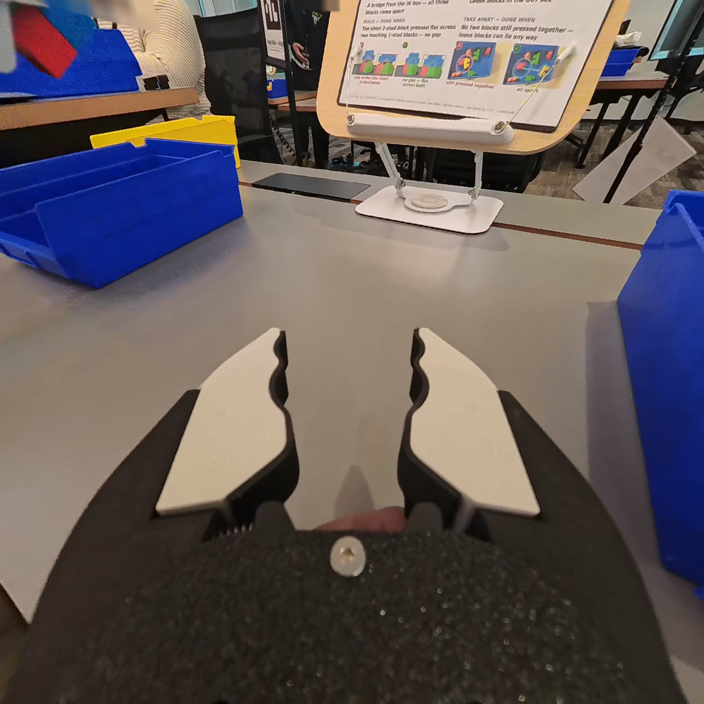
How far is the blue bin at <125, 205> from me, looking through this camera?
354 millimeters
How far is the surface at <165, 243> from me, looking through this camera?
417 millimeters
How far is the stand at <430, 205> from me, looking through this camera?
500 millimeters
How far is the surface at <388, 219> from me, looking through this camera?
490 millimeters
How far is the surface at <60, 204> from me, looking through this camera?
301 millimeters
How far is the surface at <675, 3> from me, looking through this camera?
1069 millimeters
